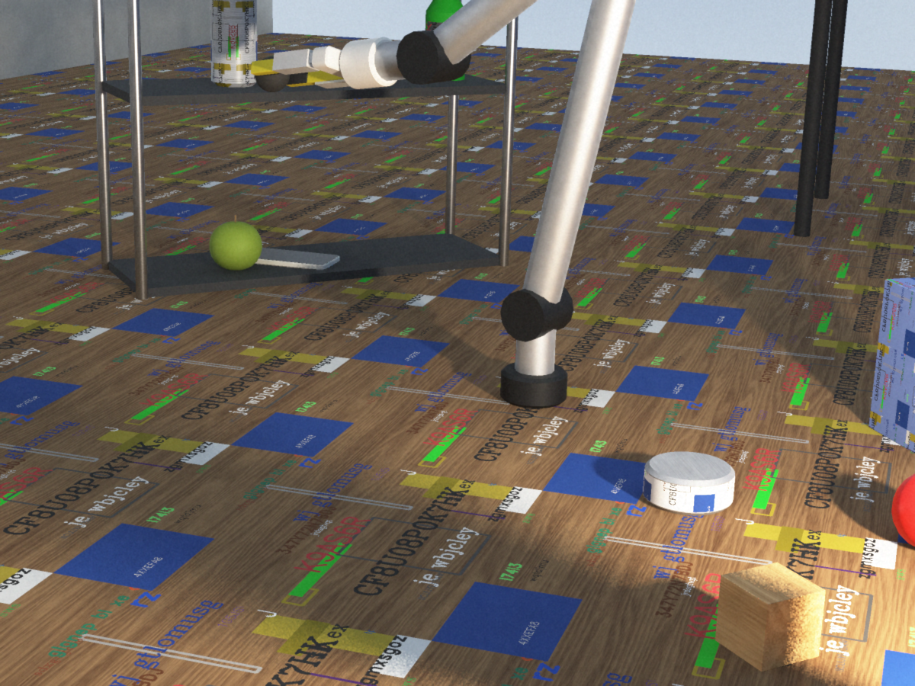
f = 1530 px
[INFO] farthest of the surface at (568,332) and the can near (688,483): the surface at (568,332)
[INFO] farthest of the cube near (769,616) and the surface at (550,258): the surface at (550,258)
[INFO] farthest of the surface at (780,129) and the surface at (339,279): the surface at (780,129)
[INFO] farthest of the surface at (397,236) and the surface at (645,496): the surface at (397,236)
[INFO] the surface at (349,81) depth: 1.75 m
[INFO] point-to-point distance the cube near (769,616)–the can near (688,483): 0.30 m
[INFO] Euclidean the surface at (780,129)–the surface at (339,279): 1.97 m
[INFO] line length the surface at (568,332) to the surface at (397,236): 0.61 m
